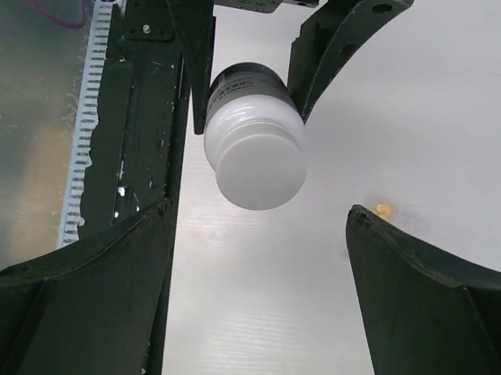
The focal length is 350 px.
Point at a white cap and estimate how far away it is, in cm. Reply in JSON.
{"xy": [259, 161], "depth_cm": 14.7}
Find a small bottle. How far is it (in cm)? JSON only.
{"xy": [254, 143], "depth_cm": 14.3}
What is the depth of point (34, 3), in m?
0.482
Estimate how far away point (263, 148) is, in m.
0.144
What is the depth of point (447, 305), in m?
0.067
